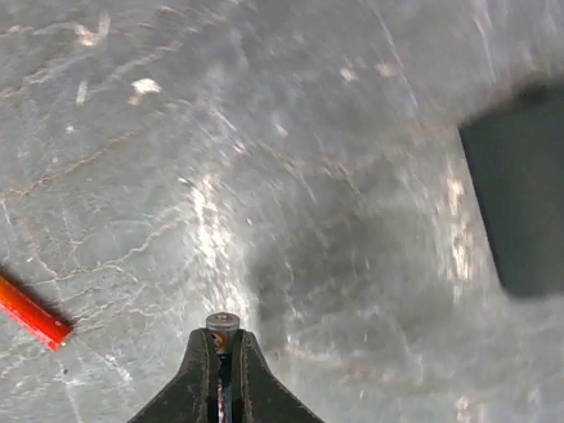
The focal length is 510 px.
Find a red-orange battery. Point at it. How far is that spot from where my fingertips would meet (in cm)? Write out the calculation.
Where the fingertips would meet: pixel (225, 345), depth ≈ 14.9 cm
Red-orange battery: pixel (19, 306), depth ≈ 19.3 cm
Forward = object depth - fingertip depth = 19.3 - 14.9 = 4.4 cm
Right of the fingertips ≈ -8.0 cm
Down from the fingertips ≈ -0.9 cm
Straight-line distance = √(forward² + right² + down²) = √(4.4² + (-8.0)² + (-0.9)²) = 9.2 cm
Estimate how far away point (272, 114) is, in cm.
15.7
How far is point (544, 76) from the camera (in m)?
0.14
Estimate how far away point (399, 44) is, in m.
0.14
